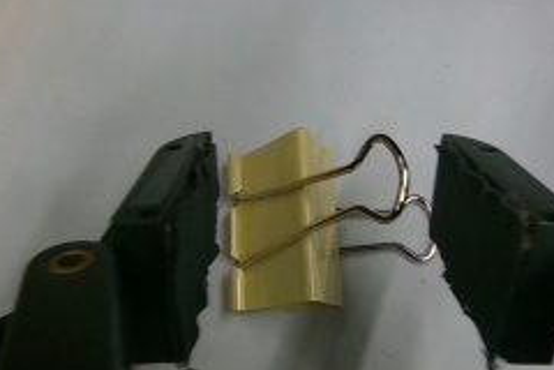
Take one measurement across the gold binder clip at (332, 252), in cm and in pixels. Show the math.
Real size ≈ 3.7 cm
Edges: (331, 159), (334, 303)
Size in the image = √((334 - 331)² + (303 - 159)²) = 144 px
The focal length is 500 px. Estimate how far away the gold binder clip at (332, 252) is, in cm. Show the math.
Distance from the camera = focal length × real size / size in the image = 500 × 3.7 / 144 = 12.8 cm
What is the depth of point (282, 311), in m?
0.13
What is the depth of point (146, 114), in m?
0.15
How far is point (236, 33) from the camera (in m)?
0.16
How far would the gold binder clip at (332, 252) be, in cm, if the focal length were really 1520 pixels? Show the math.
Distance from the camera = focal length × real size / size in the image = 1520 × 3.7 / 144 = 39.1 cm
